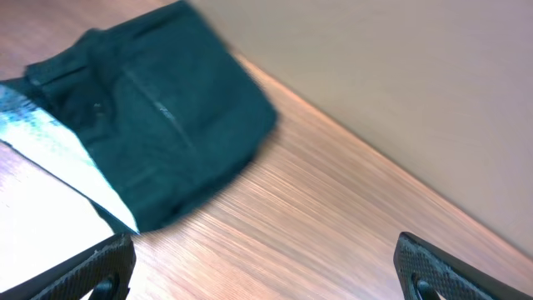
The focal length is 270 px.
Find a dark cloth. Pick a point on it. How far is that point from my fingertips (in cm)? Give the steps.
Where the fingertips would meet: pixel (264, 246), depth ≈ 9.5 cm
Dark cloth: pixel (165, 109), depth ≈ 33.2 cm
Forward = object depth - fingertip depth = 33.2 - 9.5 = 23.7 cm
Right of the fingertips ≈ -12.4 cm
Down from the fingertips ≈ -8.4 cm
Total distance = sqrt(forward^2 + right^2 + down^2) = sqrt(23.7^2 + (-12.4)^2 + (-8.4)^2) = 28.0 cm
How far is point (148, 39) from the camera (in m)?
0.35
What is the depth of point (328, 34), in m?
0.34
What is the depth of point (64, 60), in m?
0.28
